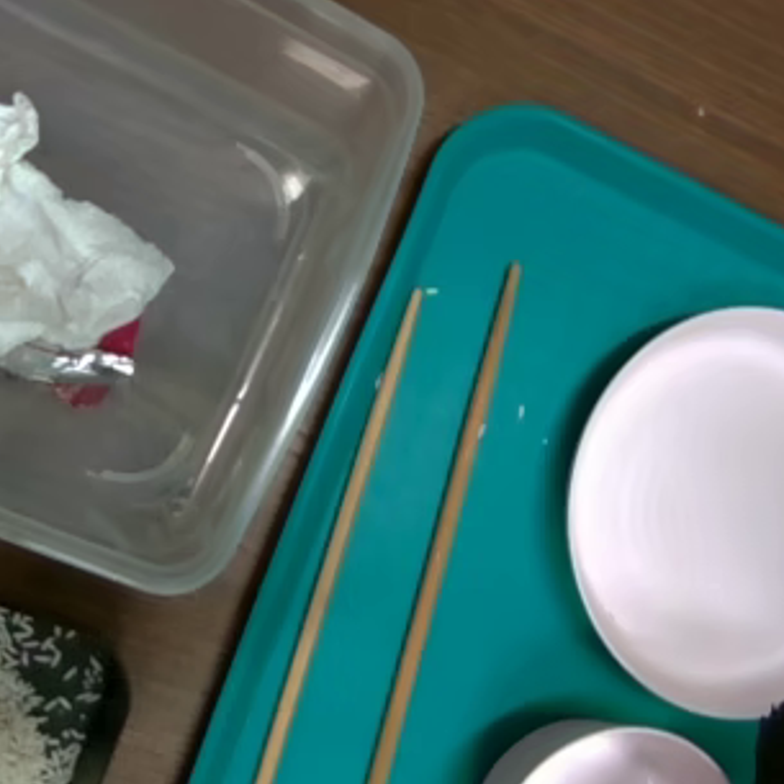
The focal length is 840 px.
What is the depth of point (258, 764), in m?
0.343
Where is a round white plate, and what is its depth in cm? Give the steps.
Position in the image: (746, 515)
Edge pixels: (745, 309), (745, 715)
Apparent size = 715 - 309 = 406 px
Physical size ≈ 18.6 cm
Depth = focal length · physical size / apparent size = 840 · 18.6 / 406 = 38.5 cm
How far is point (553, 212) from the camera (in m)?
0.378
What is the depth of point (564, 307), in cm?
37.8
